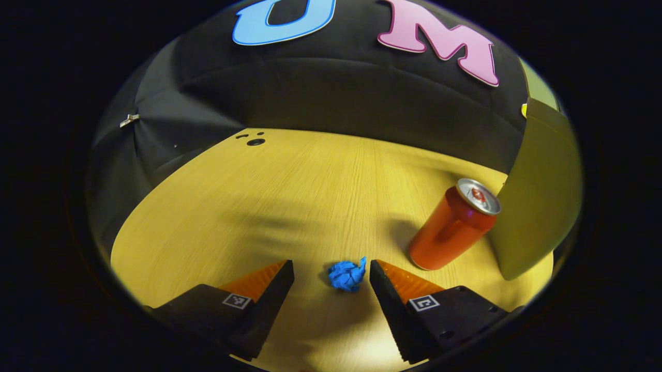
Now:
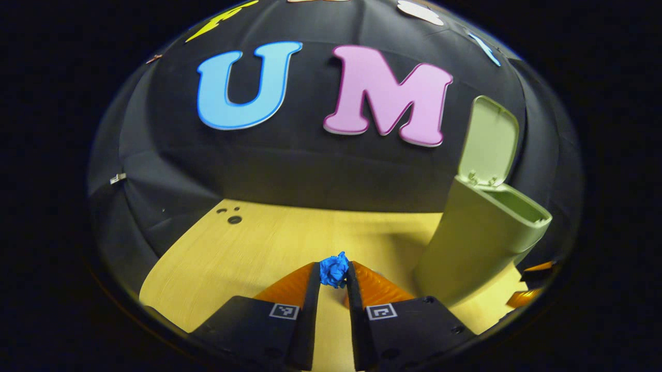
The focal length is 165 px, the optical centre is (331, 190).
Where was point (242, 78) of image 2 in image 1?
[287, 7]
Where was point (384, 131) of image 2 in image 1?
[442, 56]
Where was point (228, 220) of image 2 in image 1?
[248, 142]
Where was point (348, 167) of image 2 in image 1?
[404, 86]
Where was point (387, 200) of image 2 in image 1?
[442, 135]
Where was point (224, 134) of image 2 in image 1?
[259, 50]
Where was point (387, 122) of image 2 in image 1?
[445, 50]
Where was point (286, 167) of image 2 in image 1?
[329, 80]
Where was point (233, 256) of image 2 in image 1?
[244, 176]
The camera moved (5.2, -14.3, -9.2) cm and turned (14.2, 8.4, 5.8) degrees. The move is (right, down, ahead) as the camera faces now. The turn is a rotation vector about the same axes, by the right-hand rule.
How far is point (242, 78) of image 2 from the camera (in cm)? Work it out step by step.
Same point in image 1: (287, 7)
Lens distortion: too large to triangulate
Estimated depth ≈ 31.4 cm
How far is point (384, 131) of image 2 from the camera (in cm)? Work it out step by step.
Same point in image 1: (442, 56)
Lens distortion: too large to triangulate
Estimated depth ≈ 40.5 cm
